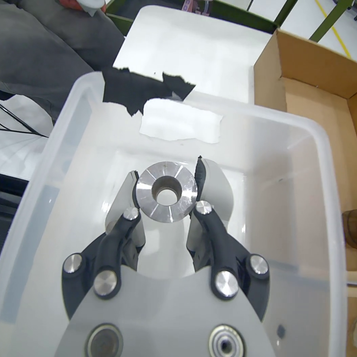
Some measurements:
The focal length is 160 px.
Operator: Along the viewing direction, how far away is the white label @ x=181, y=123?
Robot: 145 millimetres.
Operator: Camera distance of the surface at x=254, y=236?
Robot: 181 millimetres.
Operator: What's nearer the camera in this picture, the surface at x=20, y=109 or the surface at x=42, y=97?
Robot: The surface at x=42, y=97.
